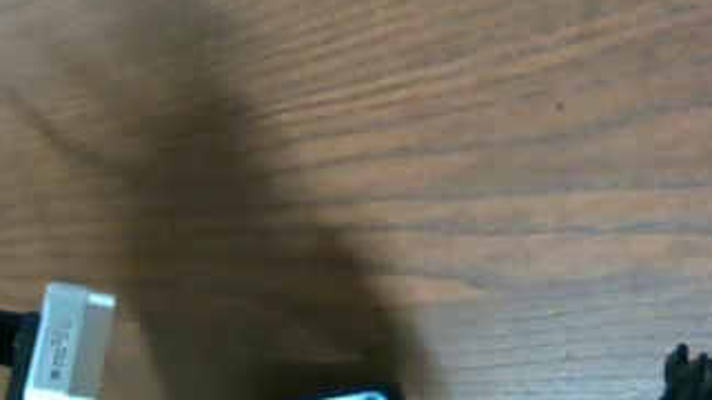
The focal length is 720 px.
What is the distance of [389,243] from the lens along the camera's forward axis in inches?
11.58

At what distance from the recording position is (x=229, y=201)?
0.331 m

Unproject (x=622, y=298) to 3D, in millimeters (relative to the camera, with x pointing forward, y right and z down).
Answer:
(255, 89, 33)

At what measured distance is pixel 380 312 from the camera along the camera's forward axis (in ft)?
0.973

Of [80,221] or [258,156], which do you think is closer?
[258,156]

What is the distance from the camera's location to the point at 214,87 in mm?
335

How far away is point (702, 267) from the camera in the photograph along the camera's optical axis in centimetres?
24.4

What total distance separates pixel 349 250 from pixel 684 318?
0.407 ft

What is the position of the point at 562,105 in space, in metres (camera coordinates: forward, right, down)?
(0.263, 0.072, -0.033)

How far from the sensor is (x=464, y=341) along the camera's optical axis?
0.281 meters

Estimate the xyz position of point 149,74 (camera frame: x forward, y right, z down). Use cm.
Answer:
(35.4, -10.4, -6.3)

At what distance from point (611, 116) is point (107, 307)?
0.610 ft

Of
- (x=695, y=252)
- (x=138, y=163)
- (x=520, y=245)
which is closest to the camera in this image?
(x=695, y=252)

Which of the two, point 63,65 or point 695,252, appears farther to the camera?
point 63,65

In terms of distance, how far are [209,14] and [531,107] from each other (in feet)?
0.519

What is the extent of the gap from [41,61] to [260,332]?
20.6 cm

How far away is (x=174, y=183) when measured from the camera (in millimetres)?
347

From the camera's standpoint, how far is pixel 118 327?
1.200ft

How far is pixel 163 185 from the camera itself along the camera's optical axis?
0.350 meters

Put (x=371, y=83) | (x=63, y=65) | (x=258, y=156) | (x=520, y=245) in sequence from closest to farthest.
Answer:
(x=520, y=245) → (x=371, y=83) → (x=258, y=156) → (x=63, y=65)

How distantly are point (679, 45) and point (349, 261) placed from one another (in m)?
0.144

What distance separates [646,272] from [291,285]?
141 mm

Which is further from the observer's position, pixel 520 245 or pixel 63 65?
pixel 63 65
